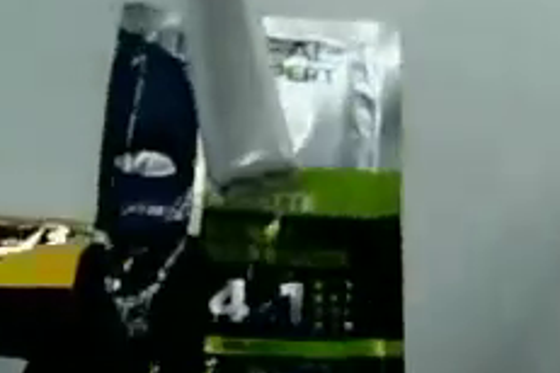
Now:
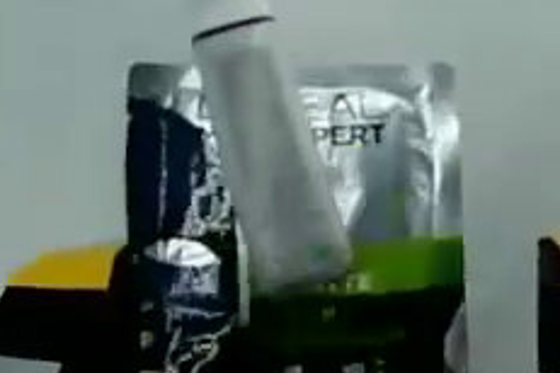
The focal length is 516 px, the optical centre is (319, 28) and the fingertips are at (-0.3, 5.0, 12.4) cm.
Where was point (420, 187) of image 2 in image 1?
[362, 123]
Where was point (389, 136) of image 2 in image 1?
[338, 80]
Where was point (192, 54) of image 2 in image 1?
out of view
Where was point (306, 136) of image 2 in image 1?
[266, 61]
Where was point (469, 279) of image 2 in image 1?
[404, 214]
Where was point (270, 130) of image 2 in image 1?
[236, 53]
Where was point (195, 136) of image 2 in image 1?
[171, 65]
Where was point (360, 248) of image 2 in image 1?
[306, 169]
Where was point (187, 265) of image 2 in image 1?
[151, 175]
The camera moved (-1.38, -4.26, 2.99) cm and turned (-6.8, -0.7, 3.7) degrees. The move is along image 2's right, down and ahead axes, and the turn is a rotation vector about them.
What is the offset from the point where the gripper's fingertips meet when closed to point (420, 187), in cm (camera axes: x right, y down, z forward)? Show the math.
In image 1: (362, 123)
Lens distortion: small
With the camera's turn undone = (362, 123) rotated by (6.8, 0.7, -3.7) degrees = (372, 58)
Parallax in y = 58 - 187 = -129 px
Pixels from centre = 58 - 28 = 30 px
Depth = (focal length * move down - pixels from centre * move ahead) / parallax = (516 * (-4.26) - 30 * 2.99) / (-129) = (-2198.16 - 89.7) / (-129) = -2287.86 / (-129) = 17.7 cm
Right of the camera ≈ 3.7 cm
Down from the camera ≈ 5.8 cm
From the fingertips = (right, down, depth) - fingertips = (3.7, 5.8, 17.7) - (-0.3, 5.0, 12.4) = (4.0, 0.8, 5.3) cm
If I closed now, would that point be between the fingertips? no
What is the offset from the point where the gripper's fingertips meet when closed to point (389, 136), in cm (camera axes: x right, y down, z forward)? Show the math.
In image 1: (338, 80)
Lens distortion: small
With the camera's turn undone = (338, 80) rotated by (6.8, 0.7, -3.7) degrees = (346, 17)
Parallax in y = 17 - 136 = -119 px
Pixels from centre = 17 - 28 = -11 px
Depth = (focal length * move down - pixels from centre * move ahead) / parallax = (516 * (-4.26) - (-11) * 2.99) / (-119) = (-2198.16 - (-32.89)) / (-119) = -2165.27 / (-119) = 18.2 cm
Right of the camera = (x - centre x) * depth / focal length = (389 - 319) * 18.2 / 516 = 2.5 cm
Down from the camera = (y - centre y) * depth / focal length = (136 - 28) * 18.2 / 516 = 3.8 cm
From the fingertips = (right, down, depth) - fingertips = (2.5, 3.8, 18.2) - (-0.3, 5.0, 12.4) = (2.8, -1.2, 5.8) cm
If I closed now, would that point be between the fingertips? no
